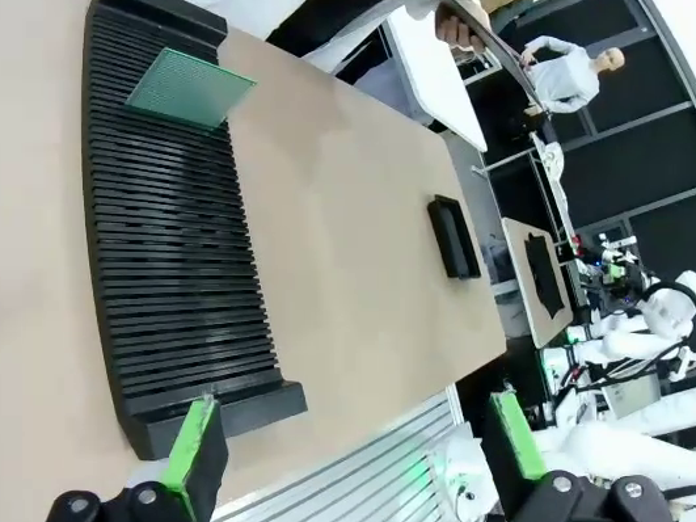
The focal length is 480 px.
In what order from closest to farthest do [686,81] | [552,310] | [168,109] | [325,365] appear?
1. [168,109]
2. [325,365]
3. [552,310]
4. [686,81]

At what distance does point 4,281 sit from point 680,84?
16.859ft

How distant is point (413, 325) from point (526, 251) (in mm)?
1549

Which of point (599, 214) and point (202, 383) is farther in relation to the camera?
point (599, 214)

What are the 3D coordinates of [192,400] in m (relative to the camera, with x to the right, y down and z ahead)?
(-0.130, 0.115, 0.369)

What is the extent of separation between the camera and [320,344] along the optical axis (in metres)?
0.572

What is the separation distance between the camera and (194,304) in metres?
0.408

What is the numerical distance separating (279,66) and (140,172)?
1.221 ft

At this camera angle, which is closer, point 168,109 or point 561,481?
point 561,481

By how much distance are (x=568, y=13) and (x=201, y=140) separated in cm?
499.2

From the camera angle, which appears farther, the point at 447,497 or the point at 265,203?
the point at 447,497

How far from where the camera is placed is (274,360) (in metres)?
0.466

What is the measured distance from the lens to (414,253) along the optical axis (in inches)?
34.29

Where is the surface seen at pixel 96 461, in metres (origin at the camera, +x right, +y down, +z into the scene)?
(-0.190, 0.149, 0.301)

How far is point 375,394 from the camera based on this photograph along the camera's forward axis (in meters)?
0.633

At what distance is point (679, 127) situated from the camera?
3.679 metres

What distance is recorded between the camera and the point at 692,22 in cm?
327.2

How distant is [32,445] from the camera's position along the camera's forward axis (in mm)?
261

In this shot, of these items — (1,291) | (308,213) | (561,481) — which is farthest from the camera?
(308,213)

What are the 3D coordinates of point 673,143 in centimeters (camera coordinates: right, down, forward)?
(312.6, -116.1, 373.9)

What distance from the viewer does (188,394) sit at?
37.1 cm

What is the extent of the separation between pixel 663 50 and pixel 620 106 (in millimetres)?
803

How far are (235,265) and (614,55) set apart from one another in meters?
3.073
